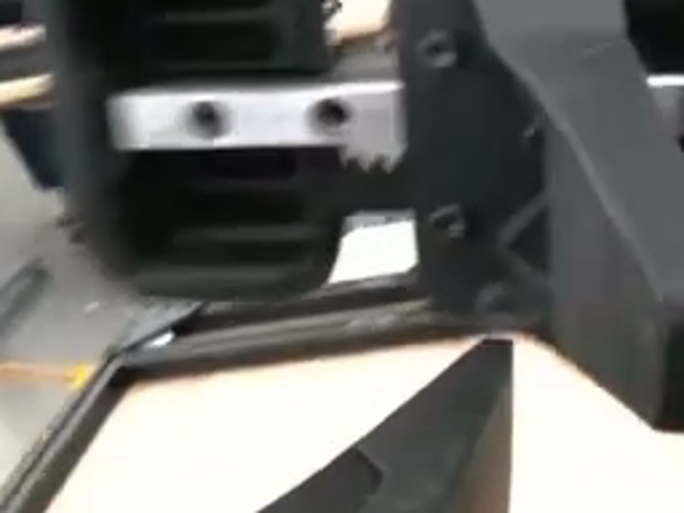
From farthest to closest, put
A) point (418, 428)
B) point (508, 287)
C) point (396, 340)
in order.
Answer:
point (396, 340) → point (508, 287) → point (418, 428)

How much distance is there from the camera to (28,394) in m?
2.444

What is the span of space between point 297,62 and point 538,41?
57 millimetres

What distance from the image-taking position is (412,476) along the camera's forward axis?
0.071m

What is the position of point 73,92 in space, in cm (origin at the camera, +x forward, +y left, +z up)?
(14.4, 4.0, 2.5)

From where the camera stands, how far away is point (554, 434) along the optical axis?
0.482m

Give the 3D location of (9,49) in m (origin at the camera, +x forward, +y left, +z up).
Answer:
(2.075, 0.703, 0.454)

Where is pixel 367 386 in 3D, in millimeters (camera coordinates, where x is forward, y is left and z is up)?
(579, -19, -85)

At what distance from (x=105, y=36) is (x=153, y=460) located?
0.469 metres

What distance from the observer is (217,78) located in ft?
0.488

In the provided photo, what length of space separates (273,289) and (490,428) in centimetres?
7.6

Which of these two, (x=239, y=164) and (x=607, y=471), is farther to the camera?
(x=607, y=471)

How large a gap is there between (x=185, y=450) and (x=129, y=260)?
1.463 ft

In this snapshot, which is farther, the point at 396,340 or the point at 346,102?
the point at 396,340

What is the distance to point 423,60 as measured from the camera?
0.386 ft

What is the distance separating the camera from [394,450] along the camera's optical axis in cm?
7.6

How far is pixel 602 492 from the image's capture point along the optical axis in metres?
0.433

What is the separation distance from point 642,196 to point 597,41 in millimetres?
36

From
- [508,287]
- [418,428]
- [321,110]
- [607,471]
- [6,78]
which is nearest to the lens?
[418,428]

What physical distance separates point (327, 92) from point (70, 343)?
259.8 centimetres

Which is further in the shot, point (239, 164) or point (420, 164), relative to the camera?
point (239, 164)

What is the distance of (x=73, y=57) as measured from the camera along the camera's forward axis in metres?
0.143

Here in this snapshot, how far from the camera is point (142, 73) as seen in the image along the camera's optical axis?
150 millimetres
